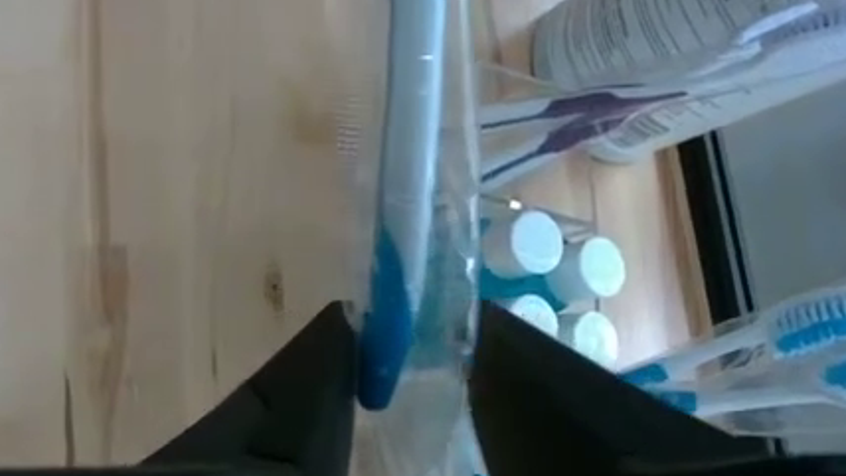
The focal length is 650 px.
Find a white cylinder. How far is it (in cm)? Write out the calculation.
Location: (524, 236)
Opposite edges: (522, 212), (522, 277)
Size in pixels = 277 - 212 = 65 px
Real size ~ 2.3 cm
Distance from the camera = focal length * real size / size in pixels = 650 * 2.3 / 65 = 23.0 cm
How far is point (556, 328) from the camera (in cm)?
22.2
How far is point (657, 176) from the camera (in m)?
0.400
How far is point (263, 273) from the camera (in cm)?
28.0
